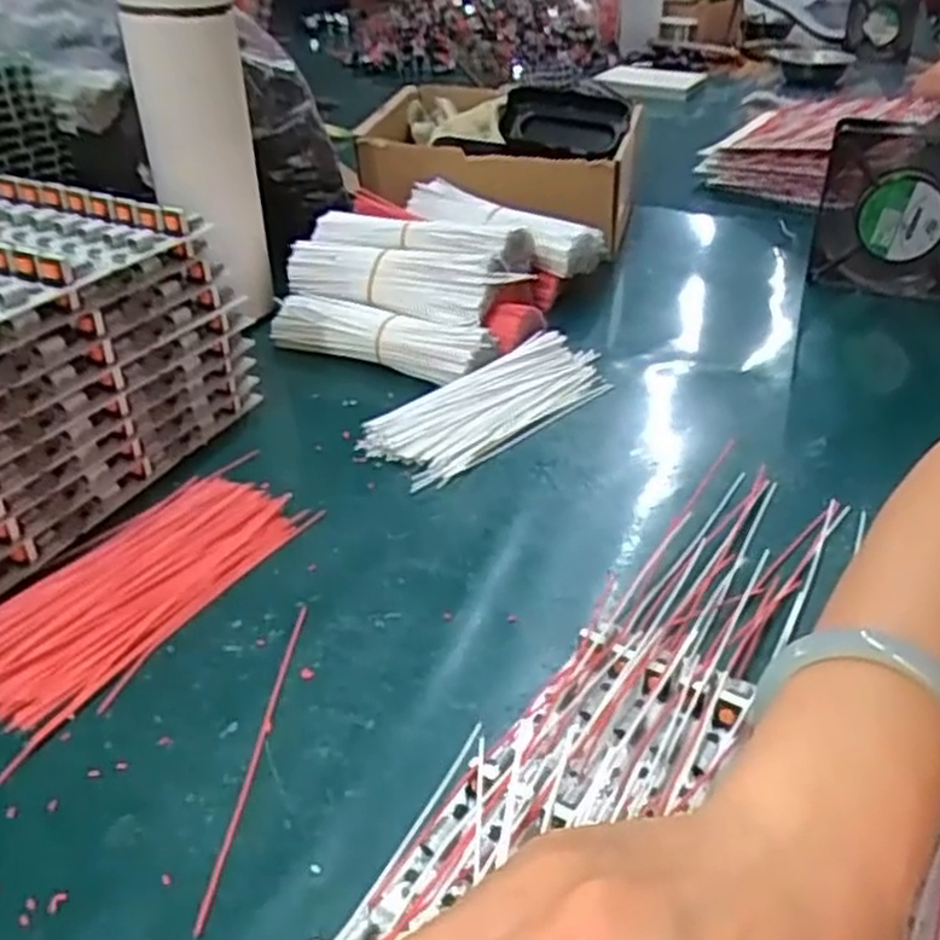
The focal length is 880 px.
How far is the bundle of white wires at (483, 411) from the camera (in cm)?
52.0
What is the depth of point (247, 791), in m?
0.318
